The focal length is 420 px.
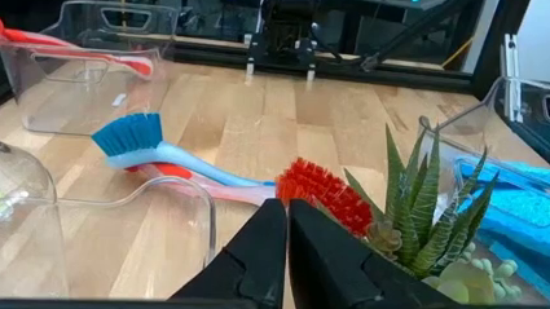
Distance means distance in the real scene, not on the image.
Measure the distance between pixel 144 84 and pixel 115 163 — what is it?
0.408 ft

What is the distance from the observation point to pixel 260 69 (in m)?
0.756

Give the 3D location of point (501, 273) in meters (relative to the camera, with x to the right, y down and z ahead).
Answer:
(0.130, 0.069, 0.250)

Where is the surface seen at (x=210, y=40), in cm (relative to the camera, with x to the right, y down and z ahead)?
(-13.3, -23.2, 84.1)

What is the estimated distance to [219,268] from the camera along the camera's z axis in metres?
0.068

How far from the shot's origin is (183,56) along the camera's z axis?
753mm

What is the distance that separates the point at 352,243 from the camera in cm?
7.8

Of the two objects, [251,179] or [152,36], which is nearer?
[251,179]

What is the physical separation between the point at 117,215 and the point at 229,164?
14.1cm

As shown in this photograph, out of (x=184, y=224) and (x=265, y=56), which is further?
(x=265, y=56)

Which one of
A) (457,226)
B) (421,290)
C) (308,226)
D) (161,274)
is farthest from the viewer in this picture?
(161,274)

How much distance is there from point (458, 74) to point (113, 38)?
0.632m

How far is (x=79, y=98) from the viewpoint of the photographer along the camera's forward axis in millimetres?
468

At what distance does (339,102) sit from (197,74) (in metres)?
0.243

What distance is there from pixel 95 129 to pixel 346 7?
1065mm

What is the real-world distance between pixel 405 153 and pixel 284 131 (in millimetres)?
156

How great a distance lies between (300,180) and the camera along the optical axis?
279 millimetres

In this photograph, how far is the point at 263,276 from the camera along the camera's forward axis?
6.6cm

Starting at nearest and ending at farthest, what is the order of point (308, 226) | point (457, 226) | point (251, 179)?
point (308, 226) < point (457, 226) < point (251, 179)

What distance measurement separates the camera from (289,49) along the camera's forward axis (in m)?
0.744

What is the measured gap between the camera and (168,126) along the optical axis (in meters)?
0.523

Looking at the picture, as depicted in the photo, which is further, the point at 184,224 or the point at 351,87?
the point at 351,87

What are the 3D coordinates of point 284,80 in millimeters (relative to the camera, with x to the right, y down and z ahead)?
(14, -128, 730)
